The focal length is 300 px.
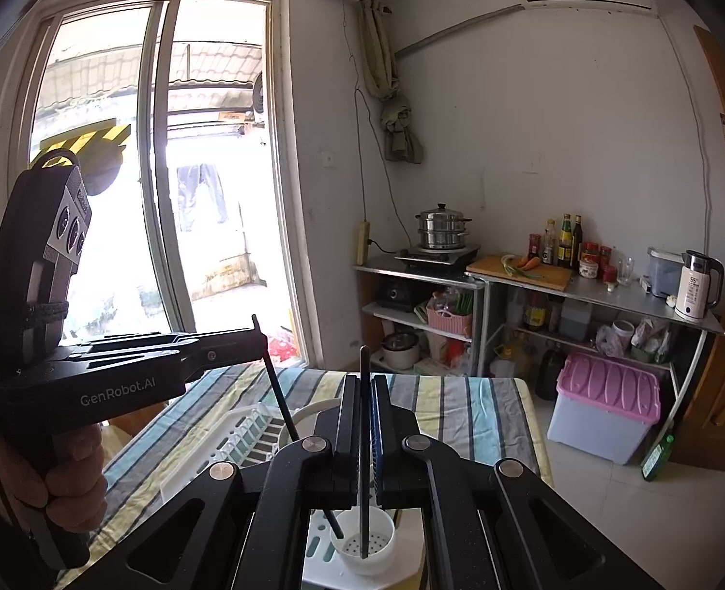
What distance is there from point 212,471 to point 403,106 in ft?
6.219

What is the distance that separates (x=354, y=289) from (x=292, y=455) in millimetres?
1615

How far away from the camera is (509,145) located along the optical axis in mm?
1293

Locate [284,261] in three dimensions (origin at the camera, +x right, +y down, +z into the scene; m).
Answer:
(-0.401, -0.174, 1.503)

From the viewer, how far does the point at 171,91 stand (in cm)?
183.6

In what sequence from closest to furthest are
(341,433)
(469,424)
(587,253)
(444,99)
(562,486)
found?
(341,433) < (469,424) < (562,486) < (587,253) < (444,99)

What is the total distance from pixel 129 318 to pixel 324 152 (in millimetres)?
1204

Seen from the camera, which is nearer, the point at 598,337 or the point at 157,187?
the point at 157,187

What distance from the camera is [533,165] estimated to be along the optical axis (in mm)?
1241

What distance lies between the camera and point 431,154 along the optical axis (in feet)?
5.305

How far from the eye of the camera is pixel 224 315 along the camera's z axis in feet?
9.546

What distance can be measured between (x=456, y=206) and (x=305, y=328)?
1.107m

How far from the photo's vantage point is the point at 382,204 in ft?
5.547

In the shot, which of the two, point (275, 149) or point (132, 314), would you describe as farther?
point (275, 149)

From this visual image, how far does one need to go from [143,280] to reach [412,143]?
162.5 centimetres

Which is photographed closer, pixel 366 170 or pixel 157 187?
pixel 157 187

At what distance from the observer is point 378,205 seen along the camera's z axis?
1.667 metres

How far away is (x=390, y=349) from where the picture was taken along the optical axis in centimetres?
170.6

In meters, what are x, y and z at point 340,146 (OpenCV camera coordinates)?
(-0.111, -0.777, 1.422)

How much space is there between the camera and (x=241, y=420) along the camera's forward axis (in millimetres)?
499

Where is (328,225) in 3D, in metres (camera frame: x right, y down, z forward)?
(-0.172, -0.351, 1.481)

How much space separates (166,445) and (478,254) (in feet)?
5.262

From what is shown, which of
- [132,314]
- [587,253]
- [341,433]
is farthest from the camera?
[587,253]
